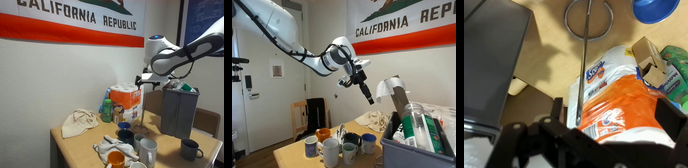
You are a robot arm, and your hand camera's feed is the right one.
How far into the scene is the Scott toilet-paper pack at (619,98), counting from the camera (millimeters)?
424 mm.
What's the depth to the blue-lined mug at (653,10) (millimeters)?
410 mm.
Looking at this photo, what's the depth of the small cardboard box at (649,59) (millimeters)?
464 mm.
